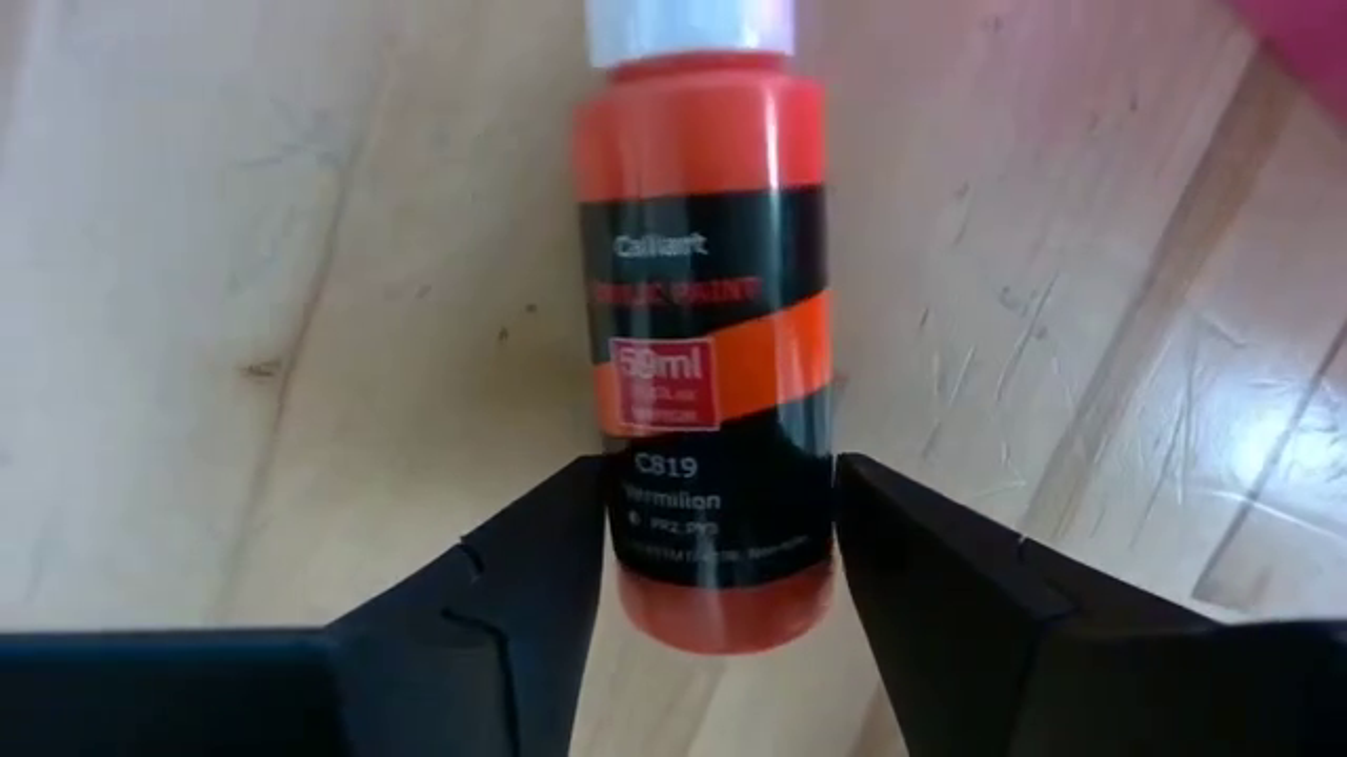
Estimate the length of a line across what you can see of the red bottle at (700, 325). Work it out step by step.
Physical size ≈ 3.1 cm
Edges: (591, 329), (829, 321)
Apparent size = √((829 - 591)² + (329 - 321)²) = 238 px
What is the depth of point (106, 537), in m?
0.113
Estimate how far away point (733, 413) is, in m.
0.085
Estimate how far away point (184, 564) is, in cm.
11.5
